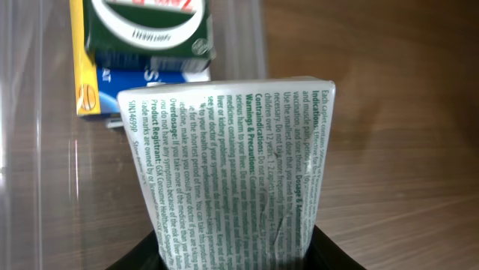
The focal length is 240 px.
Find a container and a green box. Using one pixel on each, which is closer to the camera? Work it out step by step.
Container: pixel (75, 222), depth ≈ 19.0 cm
Green box: pixel (152, 34), depth ≈ 13.0 cm
Depths: 13.0 < 19.0
Closer to the camera: green box
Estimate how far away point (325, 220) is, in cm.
28.3
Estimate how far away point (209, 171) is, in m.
0.064
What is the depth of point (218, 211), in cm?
6.7
